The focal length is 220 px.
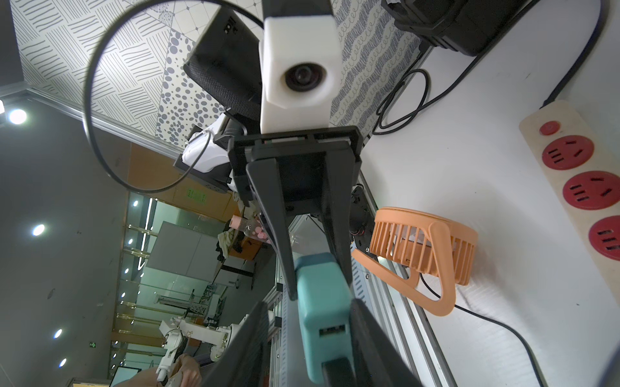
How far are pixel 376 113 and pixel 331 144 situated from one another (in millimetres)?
581

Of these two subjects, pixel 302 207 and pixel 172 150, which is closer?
pixel 302 207

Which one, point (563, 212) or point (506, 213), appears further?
point (506, 213)

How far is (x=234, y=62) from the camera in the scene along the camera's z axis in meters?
0.180

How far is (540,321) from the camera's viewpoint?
22.6cm

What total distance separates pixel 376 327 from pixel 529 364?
278 mm

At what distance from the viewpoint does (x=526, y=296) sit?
0.794 ft

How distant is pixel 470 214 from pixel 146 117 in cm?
87.0

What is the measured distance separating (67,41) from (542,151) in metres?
0.997

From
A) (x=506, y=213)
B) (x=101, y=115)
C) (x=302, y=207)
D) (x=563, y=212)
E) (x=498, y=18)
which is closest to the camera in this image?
(x=302, y=207)

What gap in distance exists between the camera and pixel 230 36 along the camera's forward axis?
17.6cm

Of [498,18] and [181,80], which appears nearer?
[498,18]

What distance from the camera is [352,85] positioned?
666 mm

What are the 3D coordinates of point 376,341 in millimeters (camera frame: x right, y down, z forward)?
(23, 47, 72)

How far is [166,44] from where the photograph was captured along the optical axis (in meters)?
0.579

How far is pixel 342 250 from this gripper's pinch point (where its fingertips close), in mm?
48

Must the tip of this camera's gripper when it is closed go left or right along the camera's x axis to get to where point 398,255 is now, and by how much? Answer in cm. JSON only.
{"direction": "right", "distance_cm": 11.9}

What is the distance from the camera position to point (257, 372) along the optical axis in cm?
8.5

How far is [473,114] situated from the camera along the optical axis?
37.9cm

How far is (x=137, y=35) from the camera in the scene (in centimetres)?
56.4

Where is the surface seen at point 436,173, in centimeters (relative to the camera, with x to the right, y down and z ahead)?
(24.1, -2.9, 40.5)

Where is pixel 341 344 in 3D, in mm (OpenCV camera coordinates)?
(15, 61, 92)

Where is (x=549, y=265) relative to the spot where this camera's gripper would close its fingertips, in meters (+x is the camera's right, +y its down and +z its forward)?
(0.262, 0.026, 0.139)

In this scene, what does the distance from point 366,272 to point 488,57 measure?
0.443 meters

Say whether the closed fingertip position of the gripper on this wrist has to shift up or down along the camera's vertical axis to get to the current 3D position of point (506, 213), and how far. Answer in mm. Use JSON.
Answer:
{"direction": "up", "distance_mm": 22}

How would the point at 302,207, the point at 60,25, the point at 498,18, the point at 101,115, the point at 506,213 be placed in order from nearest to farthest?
the point at 302,207, the point at 506,213, the point at 498,18, the point at 60,25, the point at 101,115

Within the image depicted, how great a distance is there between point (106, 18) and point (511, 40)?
0.875m
